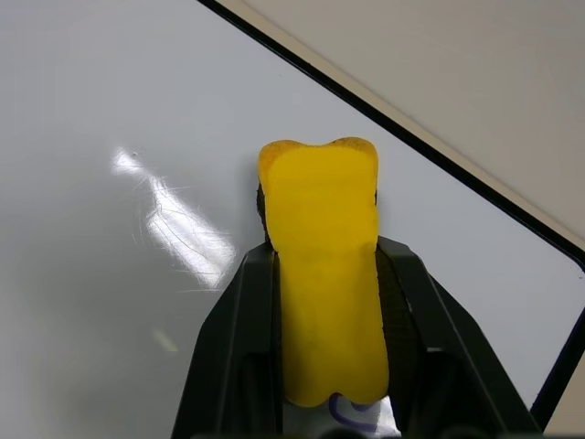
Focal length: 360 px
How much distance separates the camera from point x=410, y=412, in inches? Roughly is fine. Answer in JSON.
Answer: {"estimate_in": 3}
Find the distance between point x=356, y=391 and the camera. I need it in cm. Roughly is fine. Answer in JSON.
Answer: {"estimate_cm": 8}
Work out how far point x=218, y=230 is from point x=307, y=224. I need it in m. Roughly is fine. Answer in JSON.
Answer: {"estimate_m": 0.03}
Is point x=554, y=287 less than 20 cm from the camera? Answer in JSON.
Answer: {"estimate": true}
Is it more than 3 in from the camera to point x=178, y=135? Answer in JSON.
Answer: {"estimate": true}
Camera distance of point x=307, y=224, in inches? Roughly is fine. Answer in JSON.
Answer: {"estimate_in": 4}
